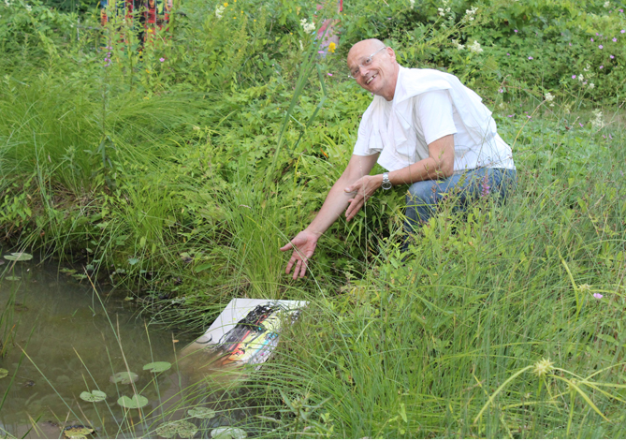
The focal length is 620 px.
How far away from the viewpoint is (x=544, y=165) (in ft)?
9.48

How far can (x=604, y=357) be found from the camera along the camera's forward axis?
5.62ft

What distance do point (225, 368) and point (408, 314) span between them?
0.93 m

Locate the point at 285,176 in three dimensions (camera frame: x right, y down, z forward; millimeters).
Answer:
(-152, -247, 3476)

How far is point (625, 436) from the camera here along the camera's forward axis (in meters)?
1.58

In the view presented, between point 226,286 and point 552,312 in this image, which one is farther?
point 226,286

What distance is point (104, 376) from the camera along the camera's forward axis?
267 centimetres

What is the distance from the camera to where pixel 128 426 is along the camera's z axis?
2.16 meters

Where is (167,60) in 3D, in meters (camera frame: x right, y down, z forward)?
(-1.09, -1.20, 4.63)

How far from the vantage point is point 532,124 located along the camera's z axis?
4.00 metres

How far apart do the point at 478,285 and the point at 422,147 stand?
1197 millimetres

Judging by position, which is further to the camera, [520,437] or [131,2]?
[131,2]

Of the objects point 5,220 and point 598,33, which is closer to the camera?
point 5,220

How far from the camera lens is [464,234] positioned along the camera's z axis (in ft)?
7.31

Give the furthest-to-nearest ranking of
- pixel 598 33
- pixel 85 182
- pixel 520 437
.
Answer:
1. pixel 598 33
2. pixel 85 182
3. pixel 520 437

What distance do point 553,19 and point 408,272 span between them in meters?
4.79

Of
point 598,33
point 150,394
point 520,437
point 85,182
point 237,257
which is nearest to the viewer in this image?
point 520,437

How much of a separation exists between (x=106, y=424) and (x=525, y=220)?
1.76 m

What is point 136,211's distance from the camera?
137 inches

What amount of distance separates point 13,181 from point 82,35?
105 inches

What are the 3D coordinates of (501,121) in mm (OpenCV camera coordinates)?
(1303, -687, 4303)

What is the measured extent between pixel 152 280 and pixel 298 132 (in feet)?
3.93

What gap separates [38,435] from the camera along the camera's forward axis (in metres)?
2.22
